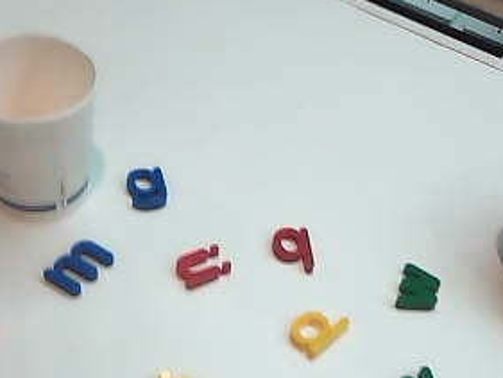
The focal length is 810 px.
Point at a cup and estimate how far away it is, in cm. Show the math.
Location: (22, 88)
Opposite edges: (24, 36), (24, 210)
Size in the image = 210 − 36 = 174 px
True size ≈ 9.6 cm
Depth = focal length × true size ÷ size in the image = 810 × 9.6 ÷ 174 = 44.7 cm
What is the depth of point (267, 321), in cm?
44.6
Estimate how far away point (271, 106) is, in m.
0.578
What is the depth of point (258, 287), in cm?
46.3
